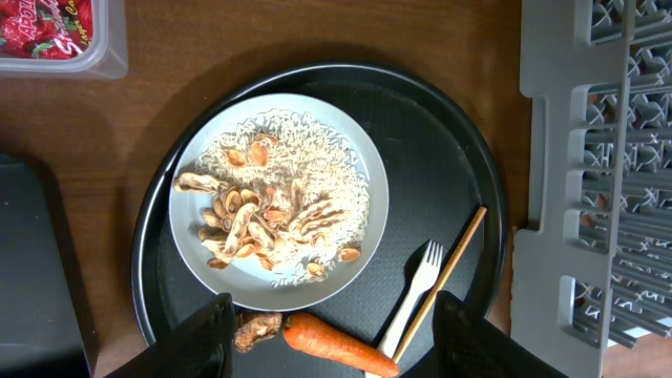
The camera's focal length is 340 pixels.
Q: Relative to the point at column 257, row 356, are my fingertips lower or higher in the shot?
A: higher
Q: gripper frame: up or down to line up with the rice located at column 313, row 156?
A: down
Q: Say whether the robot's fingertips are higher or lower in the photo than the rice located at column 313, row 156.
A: lower
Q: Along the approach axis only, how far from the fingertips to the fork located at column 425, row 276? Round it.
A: about 21 centimetres
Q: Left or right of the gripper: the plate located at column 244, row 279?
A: left
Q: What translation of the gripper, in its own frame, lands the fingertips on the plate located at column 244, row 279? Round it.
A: 8 centimetres to the left, 13 centimetres down, 16 centimetres forward
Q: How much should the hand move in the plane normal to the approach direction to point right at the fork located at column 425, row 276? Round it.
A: 9 centimetres to the right, 17 centimetres down
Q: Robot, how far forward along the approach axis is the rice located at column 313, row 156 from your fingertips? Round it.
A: about 21 centimetres
